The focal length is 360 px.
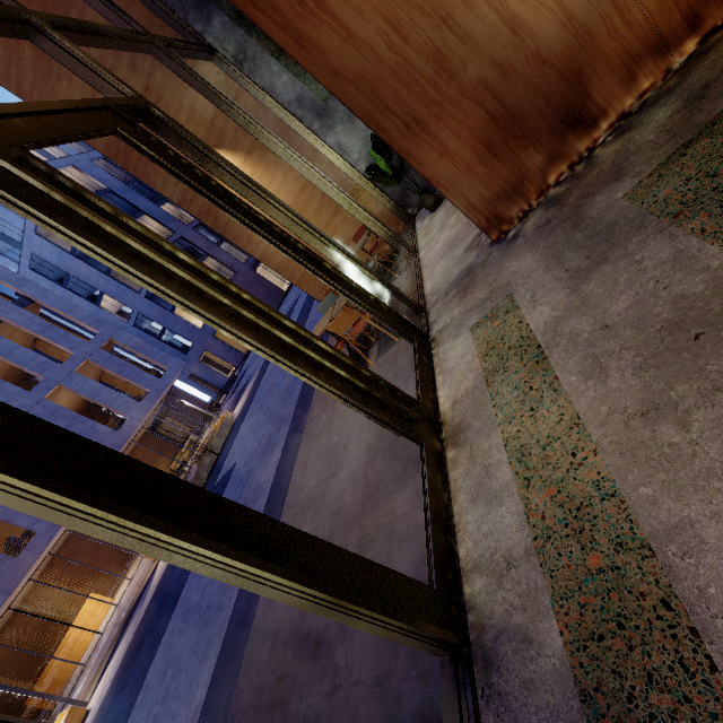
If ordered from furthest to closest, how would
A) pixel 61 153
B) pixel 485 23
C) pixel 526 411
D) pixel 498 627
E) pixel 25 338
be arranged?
pixel 61 153, pixel 25 338, pixel 485 23, pixel 526 411, pixel 498 627

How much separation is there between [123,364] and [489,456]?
74.3 ft

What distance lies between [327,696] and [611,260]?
3565mm

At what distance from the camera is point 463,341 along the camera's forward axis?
11.4ft

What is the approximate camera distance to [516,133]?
336 cm

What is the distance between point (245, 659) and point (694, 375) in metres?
4.49

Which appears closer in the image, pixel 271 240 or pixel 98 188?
pixel 271 240

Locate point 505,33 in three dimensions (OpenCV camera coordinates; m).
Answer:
(1.18, -2.68, 2.95)

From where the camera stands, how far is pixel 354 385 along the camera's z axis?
2.68 metres

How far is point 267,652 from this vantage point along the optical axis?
11.2 ft

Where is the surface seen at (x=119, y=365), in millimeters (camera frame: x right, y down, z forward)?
(-13354, 218, 19922)

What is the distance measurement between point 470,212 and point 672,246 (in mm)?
2027

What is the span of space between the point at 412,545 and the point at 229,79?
26.2ft

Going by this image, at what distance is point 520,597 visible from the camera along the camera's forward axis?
70.1 inches

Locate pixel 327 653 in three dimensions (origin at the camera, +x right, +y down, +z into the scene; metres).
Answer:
(-0.26, 2.19, 2.72)

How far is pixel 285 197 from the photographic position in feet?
25.1

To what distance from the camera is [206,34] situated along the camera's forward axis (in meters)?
6.16

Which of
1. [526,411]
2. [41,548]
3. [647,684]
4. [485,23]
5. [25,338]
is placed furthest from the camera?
[25,338]

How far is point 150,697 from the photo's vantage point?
6594 mm

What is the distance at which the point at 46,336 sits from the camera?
1852 cm

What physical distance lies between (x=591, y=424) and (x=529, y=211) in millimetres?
2660

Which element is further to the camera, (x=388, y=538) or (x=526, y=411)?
(x=388, y=538)

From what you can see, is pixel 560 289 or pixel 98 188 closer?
pixel 560 289
